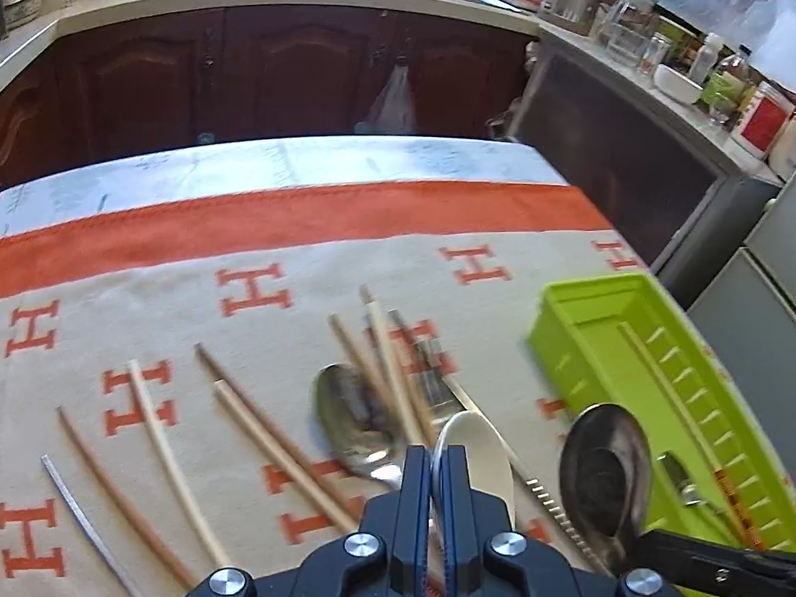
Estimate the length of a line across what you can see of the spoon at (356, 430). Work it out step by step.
Physical size ≈ 3.4 cm
Edge pixels: (329, 443), (387, 416)
Apparent size = √((387 - 329)² + (443 - 416)²) = 64 px
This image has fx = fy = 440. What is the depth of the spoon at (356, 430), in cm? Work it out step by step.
Distance = focal length · physical size / apparent size = 440 · 3.4 / 64 = 23.4 cm
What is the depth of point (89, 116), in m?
0.59
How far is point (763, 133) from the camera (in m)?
0.62
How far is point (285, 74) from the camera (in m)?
0.75
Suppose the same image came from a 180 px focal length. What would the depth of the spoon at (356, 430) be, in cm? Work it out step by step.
Distance = focal length · physical size / apparent size = 180 · 3.4 / 64 = 9.6 cm
